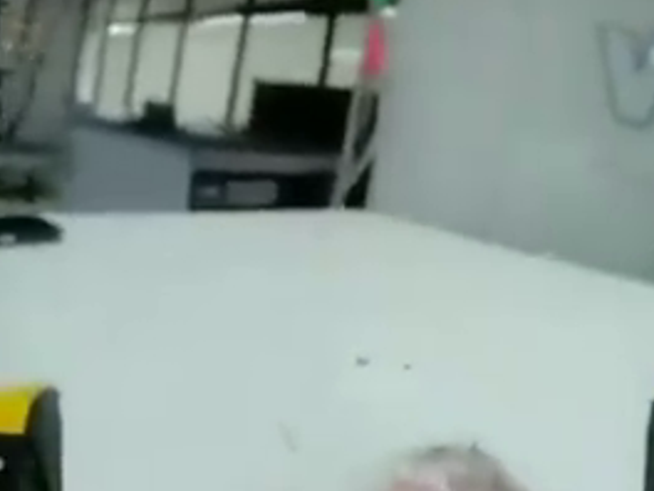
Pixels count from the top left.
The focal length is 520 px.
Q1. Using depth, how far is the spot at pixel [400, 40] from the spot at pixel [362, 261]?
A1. About 230.0 centimetres apart.

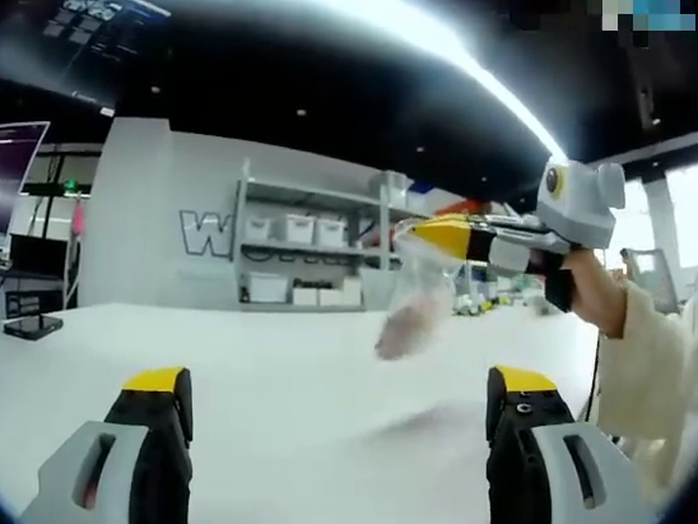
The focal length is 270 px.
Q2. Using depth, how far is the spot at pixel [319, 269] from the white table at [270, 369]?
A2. About 281.0 centimetres apart.

